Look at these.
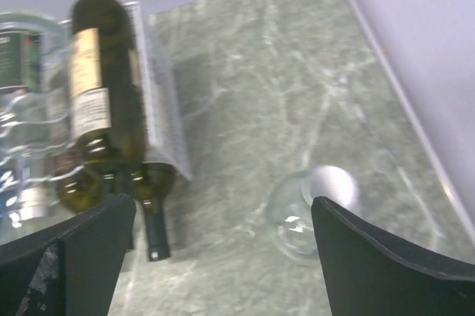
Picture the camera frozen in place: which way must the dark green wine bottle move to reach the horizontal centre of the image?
Right
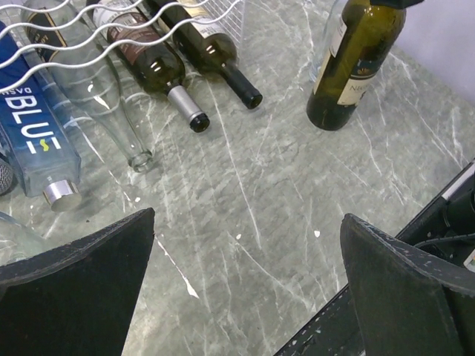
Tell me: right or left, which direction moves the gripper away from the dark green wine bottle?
Left
